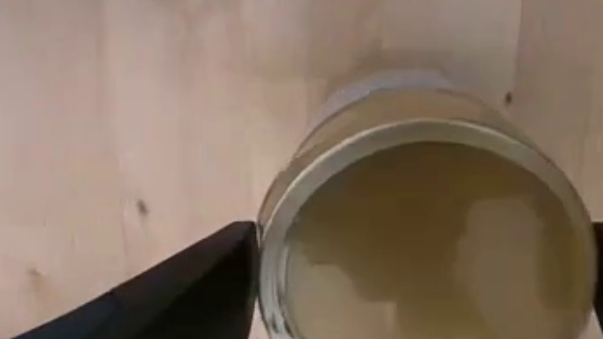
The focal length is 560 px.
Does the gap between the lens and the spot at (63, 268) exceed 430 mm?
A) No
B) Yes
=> A
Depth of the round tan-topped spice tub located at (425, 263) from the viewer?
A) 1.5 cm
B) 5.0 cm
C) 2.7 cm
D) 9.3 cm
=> D
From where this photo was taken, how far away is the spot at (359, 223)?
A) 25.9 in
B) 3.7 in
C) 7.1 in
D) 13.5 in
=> B
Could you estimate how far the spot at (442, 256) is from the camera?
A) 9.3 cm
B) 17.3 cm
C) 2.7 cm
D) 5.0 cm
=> A
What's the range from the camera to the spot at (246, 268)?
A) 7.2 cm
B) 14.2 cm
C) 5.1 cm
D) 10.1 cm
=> D
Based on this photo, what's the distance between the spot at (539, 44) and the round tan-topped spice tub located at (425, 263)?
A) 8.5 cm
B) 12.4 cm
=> B
